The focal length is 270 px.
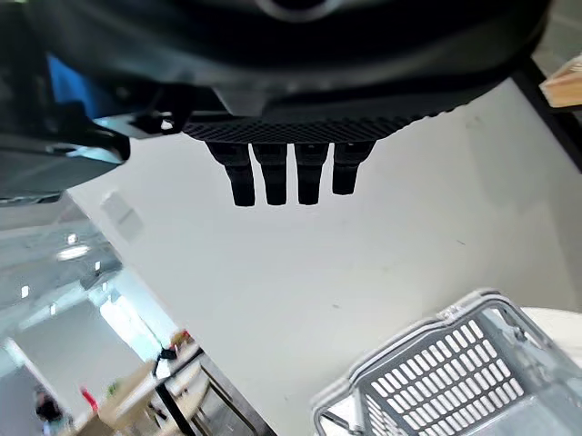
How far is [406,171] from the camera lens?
717mm

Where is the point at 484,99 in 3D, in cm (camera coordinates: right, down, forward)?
(47.9, -31.5, 67.7)

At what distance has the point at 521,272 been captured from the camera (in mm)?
709

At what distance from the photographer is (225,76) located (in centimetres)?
4.7

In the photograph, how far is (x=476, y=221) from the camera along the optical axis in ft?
2.319

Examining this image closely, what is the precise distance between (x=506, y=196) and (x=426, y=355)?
0.499 metres

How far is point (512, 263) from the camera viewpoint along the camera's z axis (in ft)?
2.326

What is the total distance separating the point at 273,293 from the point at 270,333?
12.6 centimetres

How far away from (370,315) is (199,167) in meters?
0.651

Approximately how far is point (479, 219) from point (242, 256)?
647 mm

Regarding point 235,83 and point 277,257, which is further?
point 277,257

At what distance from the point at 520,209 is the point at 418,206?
245 mm

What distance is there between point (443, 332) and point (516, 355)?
0.132 metres

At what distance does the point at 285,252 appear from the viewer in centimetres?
79.4

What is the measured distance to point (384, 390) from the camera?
0.456 m

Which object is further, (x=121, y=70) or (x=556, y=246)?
(x=556, y=246)

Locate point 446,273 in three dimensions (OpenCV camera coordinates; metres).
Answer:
(0.418, 0.125, 0.732)

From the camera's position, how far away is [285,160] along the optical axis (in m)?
0.140

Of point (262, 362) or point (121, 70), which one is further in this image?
point (262, 362)

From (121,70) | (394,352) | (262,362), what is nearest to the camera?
(121,70)

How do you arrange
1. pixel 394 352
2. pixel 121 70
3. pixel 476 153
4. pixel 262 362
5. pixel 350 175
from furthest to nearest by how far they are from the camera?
pixel 262 362 > pixel 476 153 > pixel 394 352 > pixel 350 175 > pixel 121 70

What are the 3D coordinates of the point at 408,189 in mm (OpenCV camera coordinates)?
(311, -99, 721)

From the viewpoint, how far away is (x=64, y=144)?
0.176 ft
